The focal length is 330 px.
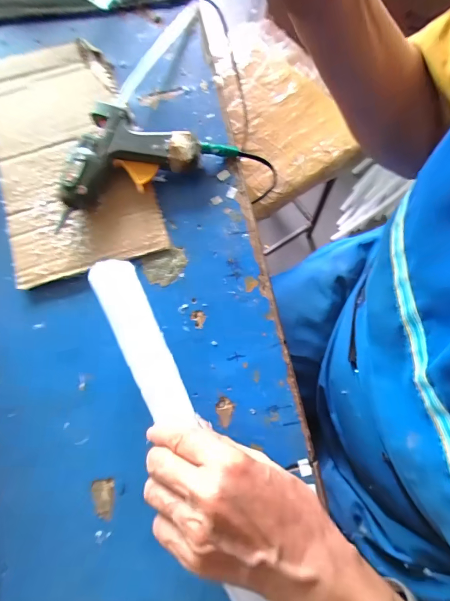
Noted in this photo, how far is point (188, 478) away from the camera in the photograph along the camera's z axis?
18.9 cm

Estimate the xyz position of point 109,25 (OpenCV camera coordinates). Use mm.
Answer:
(-135, -321, 384)

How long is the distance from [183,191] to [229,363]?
0.178 m

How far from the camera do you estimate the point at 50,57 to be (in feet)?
1.213

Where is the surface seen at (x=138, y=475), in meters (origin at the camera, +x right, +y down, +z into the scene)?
(-0.073, 0.148, 0.277)

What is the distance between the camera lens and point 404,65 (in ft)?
0.816

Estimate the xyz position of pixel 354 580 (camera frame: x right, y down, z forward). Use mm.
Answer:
(69, 149, 175)

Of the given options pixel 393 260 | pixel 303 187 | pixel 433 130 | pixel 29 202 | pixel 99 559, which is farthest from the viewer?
pixel 303 187

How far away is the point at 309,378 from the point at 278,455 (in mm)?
105

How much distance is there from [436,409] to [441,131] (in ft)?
0.846

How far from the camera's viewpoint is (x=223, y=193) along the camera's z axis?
0.331 m

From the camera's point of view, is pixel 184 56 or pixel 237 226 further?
pixel 184 56

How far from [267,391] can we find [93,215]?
0.237m

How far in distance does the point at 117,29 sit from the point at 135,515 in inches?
20.13

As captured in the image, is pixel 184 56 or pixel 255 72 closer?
pixel 184 56

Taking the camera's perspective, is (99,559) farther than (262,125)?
No

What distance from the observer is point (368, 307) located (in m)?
0.242

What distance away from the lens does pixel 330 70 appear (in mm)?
237

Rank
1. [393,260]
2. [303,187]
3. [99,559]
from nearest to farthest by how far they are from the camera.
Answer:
[393,260] → [99,559] → [303,187]

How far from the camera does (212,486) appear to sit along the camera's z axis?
0.180 metres

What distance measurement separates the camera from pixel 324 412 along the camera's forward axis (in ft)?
1.150

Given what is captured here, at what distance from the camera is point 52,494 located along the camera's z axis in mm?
273

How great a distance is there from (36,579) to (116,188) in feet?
1.113
